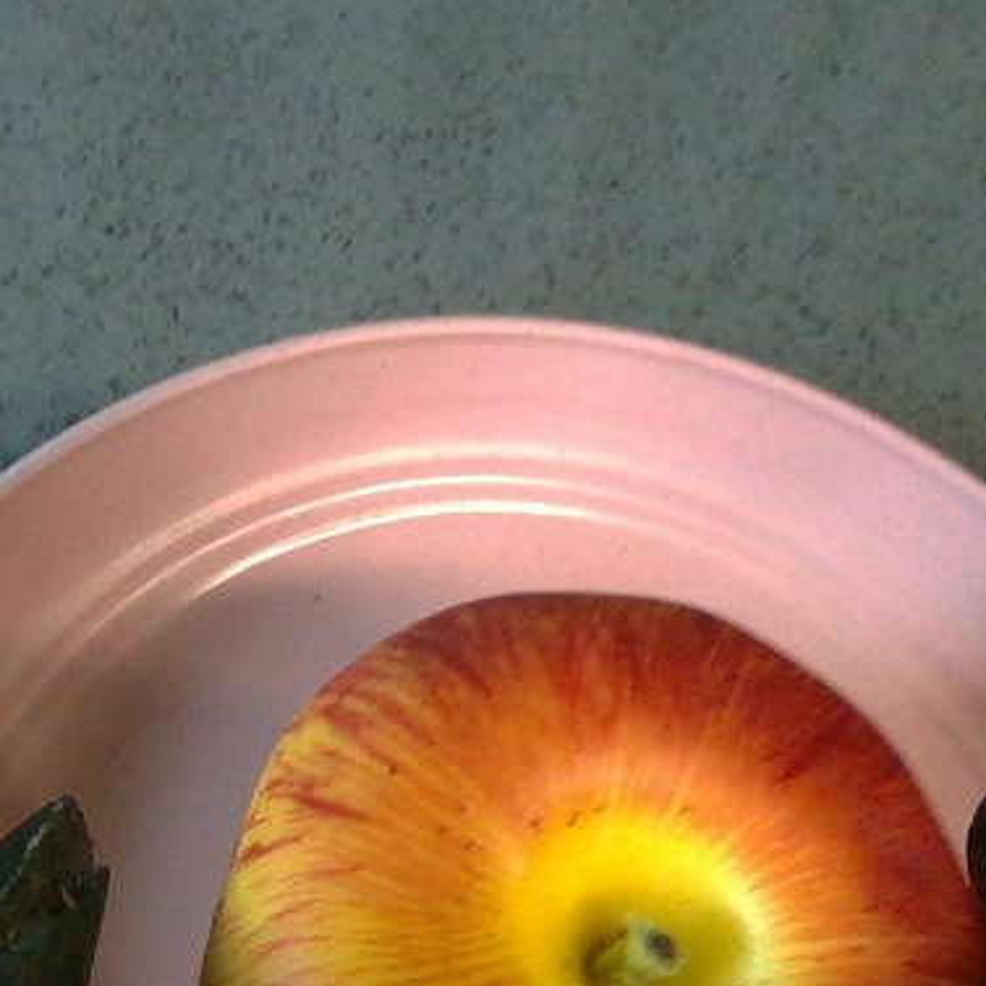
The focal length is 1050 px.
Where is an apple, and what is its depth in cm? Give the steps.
Position in the image: (595, 916)
Edges: (223, 899), (974, 899)
Size in the image = 974 - 223 = 751 px
Real size ≈ 6.4 cm
Distance = focal length * real size / size in the image = 1050 * 6.4 / 751 = 8.9 cm
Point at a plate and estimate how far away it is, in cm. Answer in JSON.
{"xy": [108, 636], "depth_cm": 15.0}
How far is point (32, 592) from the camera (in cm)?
14.3
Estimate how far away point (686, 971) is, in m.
0.083
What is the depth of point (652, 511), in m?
0.169
